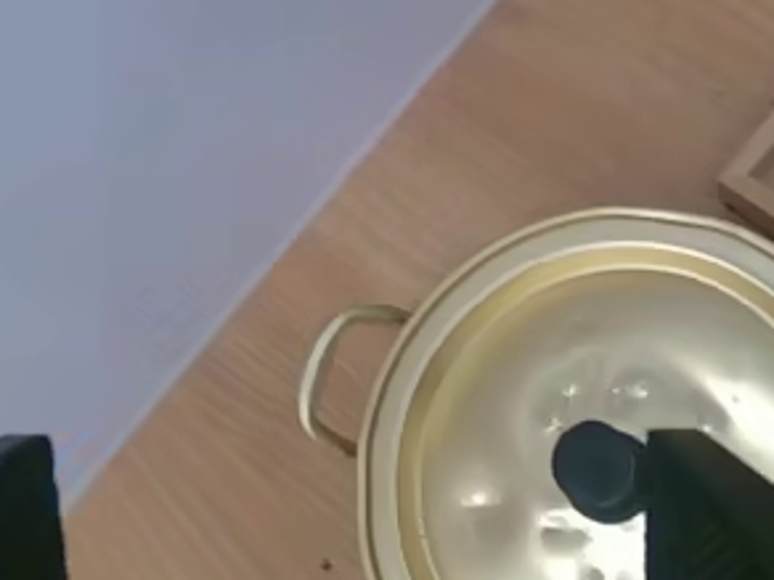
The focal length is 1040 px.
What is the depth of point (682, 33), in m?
0.437
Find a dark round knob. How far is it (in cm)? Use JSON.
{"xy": [592, 459], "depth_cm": 28.9}
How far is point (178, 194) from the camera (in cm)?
40.7
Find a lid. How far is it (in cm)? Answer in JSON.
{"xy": [629, 319], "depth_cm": 32.9}
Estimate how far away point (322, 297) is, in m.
0.459
